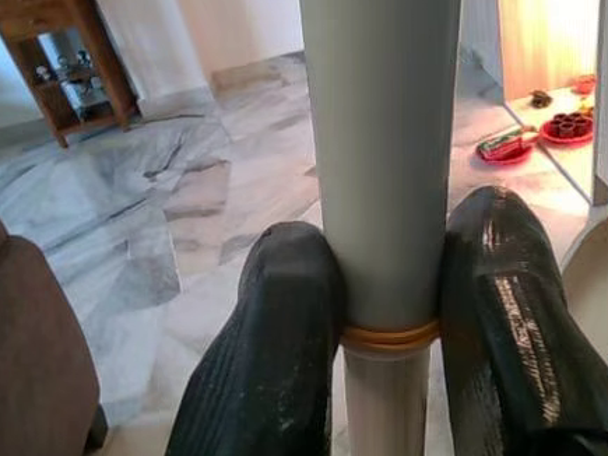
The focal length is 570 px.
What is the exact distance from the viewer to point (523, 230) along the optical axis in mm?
89

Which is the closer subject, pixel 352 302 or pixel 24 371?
pixel 352 302

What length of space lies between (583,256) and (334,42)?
43.9cm

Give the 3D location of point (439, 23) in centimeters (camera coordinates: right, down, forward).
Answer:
(1.7, -2.6, 7.2)

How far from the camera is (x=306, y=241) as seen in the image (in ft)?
0.30

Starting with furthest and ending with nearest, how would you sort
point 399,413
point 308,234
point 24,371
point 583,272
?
point 24,371 → point 583,272 → point 399,413 → point 308,234

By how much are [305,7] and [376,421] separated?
8.1 centimetres

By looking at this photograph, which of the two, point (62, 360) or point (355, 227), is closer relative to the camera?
point (355, 227)

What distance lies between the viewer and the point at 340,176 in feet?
0.28

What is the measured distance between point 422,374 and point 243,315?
0.160 ft

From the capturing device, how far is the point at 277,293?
0.08 metres

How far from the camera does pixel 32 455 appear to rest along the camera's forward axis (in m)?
0.91

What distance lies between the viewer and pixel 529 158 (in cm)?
159.0

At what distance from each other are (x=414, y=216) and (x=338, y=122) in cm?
1.8

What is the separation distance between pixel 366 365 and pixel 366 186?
40 mm

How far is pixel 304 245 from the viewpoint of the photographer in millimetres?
90

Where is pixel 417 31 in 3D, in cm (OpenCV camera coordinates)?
(1.4, -2.5, 7.1)

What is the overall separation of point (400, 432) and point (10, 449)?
92.7 cm

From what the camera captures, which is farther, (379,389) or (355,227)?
(379,389)

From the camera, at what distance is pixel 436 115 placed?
7.9 cm

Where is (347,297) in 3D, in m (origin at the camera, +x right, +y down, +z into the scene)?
(0.007, 0.011, 0.095)

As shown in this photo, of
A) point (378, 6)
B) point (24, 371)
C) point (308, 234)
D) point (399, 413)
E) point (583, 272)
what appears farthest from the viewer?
point (24, 371)

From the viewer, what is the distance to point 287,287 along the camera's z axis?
80 millimetres
